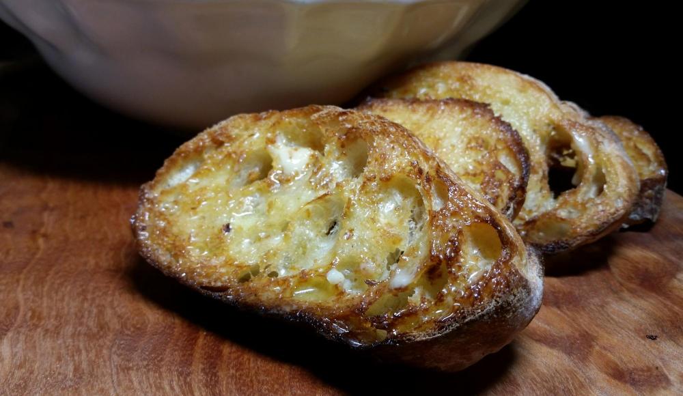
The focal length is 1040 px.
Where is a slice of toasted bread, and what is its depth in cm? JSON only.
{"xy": [340, 235], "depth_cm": 25.6}
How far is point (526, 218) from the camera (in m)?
0.293
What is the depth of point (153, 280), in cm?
28.0
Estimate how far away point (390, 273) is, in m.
0.246
